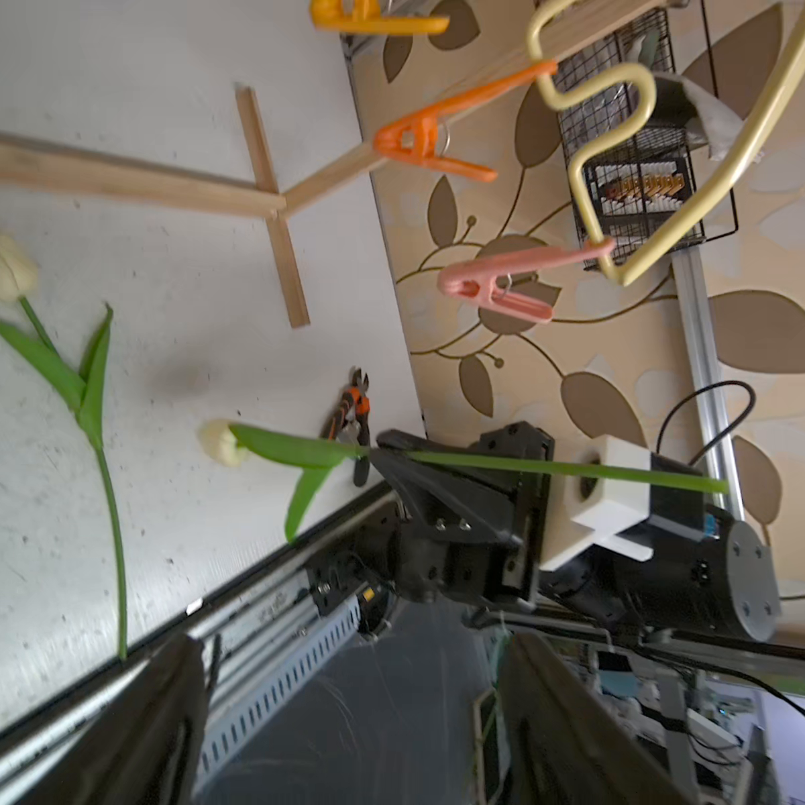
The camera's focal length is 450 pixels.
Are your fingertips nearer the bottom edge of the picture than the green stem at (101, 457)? Yes.
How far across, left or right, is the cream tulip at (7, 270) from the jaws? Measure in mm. 259 mm to the left or so.
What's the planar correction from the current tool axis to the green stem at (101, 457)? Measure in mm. Move the gripper 214 mm to the left and 120 mm down.
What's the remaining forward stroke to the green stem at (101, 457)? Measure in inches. About 10.0 in, forward only.
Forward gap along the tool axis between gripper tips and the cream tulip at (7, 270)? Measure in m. Around 0.275 m forward.
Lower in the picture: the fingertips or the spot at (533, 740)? The spot at (533, 740) is lower in the picture.
